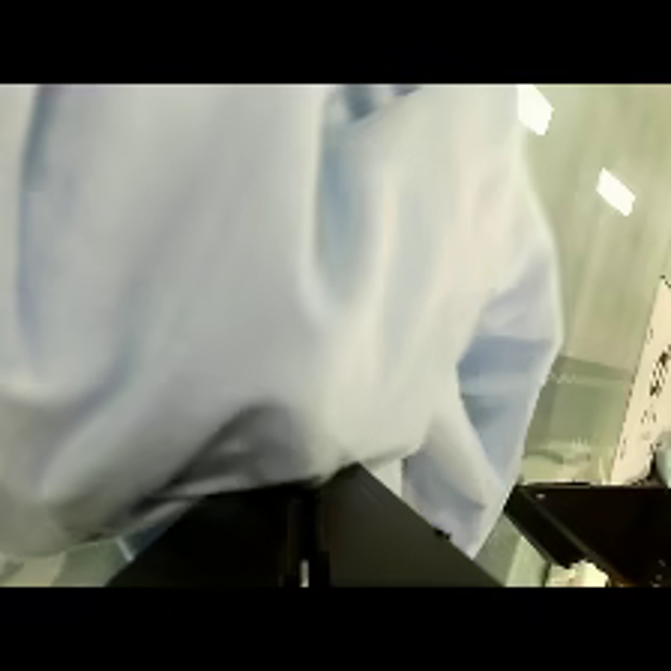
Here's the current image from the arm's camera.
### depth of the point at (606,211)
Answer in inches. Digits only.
23.1

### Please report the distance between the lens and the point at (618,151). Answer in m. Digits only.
0.577

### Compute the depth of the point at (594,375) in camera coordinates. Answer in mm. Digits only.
672

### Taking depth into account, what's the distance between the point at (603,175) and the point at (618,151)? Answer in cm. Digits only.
3.5

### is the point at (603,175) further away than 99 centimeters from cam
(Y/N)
N

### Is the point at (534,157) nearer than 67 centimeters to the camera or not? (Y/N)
Y

